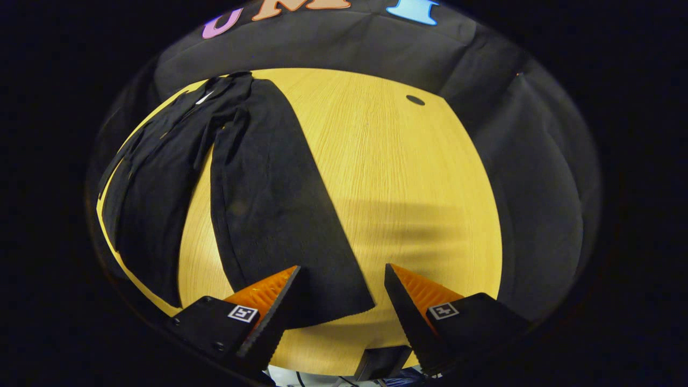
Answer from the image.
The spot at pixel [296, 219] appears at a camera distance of 0.192 m.
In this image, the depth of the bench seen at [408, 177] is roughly 0.239 m.
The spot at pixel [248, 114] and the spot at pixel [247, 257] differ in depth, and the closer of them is the spot at pixel [247, 257].
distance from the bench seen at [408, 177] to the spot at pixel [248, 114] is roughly 0.310 m
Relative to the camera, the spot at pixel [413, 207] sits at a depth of 0.221 m.
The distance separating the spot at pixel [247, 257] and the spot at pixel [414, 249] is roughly 0.192 m.
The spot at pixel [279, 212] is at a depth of 0.191 m.
